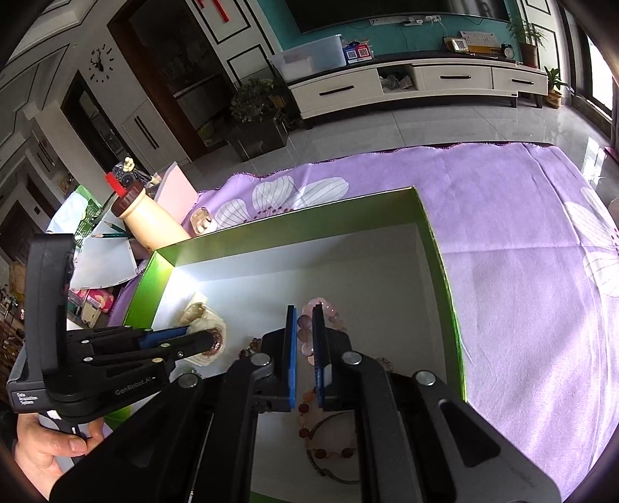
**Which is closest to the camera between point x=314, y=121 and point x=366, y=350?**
Point x=366, y=350

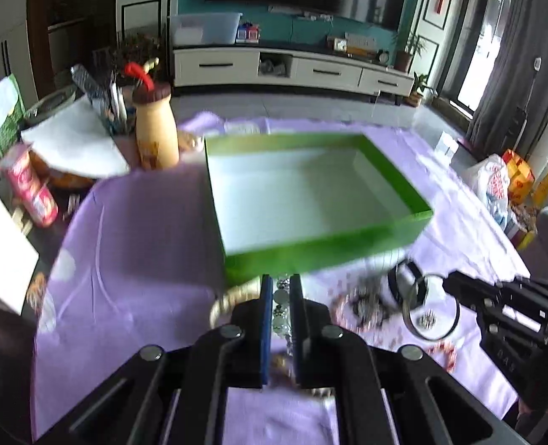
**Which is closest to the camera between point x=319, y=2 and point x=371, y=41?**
Point x=319, y=2

